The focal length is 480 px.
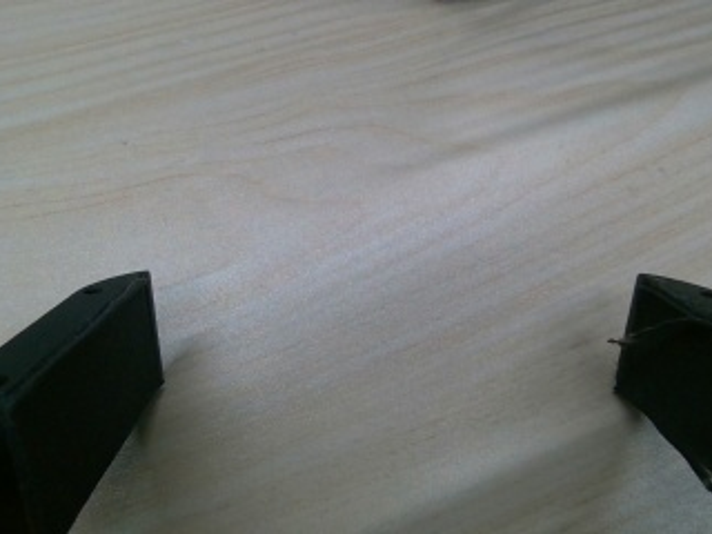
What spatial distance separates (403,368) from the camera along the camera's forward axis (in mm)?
101

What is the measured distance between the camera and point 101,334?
7.1 cm

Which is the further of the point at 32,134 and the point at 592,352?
the point at 32,134

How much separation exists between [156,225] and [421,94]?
0.079 m

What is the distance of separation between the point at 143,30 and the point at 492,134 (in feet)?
0.359

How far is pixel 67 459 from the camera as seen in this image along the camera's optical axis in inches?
2.55

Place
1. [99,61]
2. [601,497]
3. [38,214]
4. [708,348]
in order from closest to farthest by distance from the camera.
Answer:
[708,348], [601,497], [38,214], [99,61]

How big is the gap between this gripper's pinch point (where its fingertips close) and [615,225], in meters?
0.058

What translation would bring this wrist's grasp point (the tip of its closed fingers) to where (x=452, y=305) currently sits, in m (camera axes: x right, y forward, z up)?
(0.014, -0.006, -0.001)

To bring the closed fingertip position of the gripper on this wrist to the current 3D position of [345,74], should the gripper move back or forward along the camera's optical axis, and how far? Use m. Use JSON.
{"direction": "forward", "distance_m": 0.024}

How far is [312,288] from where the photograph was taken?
10.9 cm

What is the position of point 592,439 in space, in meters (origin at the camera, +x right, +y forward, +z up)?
(0.046, 0.095, -0.034)

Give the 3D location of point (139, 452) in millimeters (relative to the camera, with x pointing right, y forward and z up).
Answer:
(-42, 93, -36)

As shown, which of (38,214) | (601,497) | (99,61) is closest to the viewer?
(601,497)

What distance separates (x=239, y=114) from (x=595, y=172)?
0.095 m

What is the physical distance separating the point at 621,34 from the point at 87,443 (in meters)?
0.171

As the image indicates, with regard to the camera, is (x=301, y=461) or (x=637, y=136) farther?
(x=637, y=136)

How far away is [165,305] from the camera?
10.7cm

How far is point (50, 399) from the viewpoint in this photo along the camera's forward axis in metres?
0.061

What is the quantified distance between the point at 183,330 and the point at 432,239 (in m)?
0.060

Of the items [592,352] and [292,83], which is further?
[292,83]

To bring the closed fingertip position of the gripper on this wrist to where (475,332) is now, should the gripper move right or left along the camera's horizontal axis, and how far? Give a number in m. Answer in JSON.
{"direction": "right", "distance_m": 0.019}

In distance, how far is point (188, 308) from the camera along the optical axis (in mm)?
106

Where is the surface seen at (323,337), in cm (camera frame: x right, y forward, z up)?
(-0.7, 10.4, -1.5)

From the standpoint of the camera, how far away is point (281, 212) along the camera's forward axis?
117mm

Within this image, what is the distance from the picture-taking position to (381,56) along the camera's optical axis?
0.463ft
